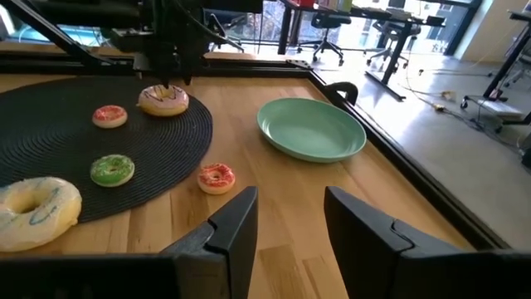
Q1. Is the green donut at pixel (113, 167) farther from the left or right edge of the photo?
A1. right

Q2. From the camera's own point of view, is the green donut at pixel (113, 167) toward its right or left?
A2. left

